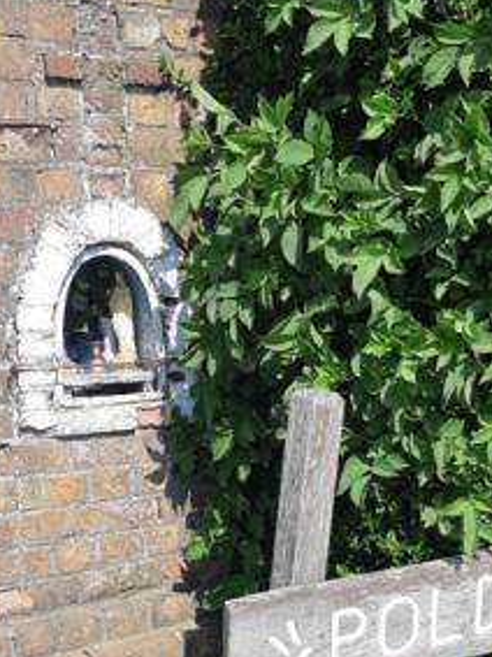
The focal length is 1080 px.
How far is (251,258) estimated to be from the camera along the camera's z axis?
8.85ft

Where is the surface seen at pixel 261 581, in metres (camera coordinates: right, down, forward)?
(0.04, 0.72, 3.03)

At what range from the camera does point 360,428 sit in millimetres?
2568

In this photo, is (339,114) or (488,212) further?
(339,114)

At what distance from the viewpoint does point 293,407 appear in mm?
2217

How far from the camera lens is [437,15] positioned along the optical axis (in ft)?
7.88

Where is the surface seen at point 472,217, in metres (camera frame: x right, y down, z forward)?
(0.45, -0.22, 2.19)

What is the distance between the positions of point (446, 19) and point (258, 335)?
902mm

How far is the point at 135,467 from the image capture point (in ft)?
10.0

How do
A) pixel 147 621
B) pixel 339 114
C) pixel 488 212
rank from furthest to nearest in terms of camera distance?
pixel 147 621
pixel 339 114
pixel 488 212

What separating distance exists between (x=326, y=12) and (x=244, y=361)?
886 millimetres

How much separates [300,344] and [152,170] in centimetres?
76

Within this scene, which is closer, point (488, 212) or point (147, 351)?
point (488, 212)

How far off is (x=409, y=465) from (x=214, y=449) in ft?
2.05

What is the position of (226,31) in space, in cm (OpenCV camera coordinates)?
(-5, -79, 300)

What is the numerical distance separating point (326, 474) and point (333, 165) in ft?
2.34

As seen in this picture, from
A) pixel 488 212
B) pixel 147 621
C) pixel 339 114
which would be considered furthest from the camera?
pixel 147 621

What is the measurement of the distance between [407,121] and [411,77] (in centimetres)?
11

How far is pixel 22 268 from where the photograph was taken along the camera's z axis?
2844 millimetres

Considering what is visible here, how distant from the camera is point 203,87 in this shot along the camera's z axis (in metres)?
3.06

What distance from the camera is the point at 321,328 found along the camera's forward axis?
2599 millimetres

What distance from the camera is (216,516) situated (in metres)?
3.04
